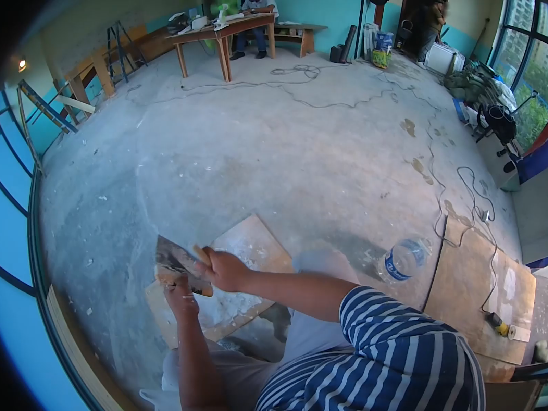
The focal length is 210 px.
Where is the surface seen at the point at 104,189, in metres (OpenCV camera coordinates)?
(-1.326, -0.121, 1.234)

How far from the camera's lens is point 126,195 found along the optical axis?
118.8 cm

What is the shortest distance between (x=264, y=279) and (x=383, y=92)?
2.098m

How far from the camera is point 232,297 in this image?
0.859m

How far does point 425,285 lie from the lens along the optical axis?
78.1 centimetres

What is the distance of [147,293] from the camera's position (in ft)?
2.907

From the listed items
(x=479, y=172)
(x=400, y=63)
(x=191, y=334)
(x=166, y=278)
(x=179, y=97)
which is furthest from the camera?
(x=400, y=63)

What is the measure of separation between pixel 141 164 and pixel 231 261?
135.2 centimetres

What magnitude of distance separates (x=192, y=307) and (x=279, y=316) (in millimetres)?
543

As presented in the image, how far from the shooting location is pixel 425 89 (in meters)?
1.748

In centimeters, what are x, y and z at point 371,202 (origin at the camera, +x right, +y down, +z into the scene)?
(52.9, -1.8, 105.9)

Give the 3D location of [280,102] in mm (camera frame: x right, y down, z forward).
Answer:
(42, -866, 1612)

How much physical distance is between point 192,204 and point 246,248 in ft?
1.393

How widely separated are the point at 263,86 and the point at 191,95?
75.5 cm

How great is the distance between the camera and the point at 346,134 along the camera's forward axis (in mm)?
1337

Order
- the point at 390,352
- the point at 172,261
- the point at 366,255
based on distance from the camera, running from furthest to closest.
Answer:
the point at 366,255, the point at 172,261, the point at 390,352

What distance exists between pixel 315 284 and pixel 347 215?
28.48 inches

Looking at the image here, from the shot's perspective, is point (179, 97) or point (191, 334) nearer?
point (191, 334)

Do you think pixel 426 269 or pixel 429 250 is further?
pixel 426 269

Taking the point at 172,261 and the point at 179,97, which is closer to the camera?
the point at 172,261

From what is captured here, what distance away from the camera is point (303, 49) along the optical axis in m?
2.149

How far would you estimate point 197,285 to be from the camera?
49.5 cm

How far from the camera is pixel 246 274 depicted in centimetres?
40.8
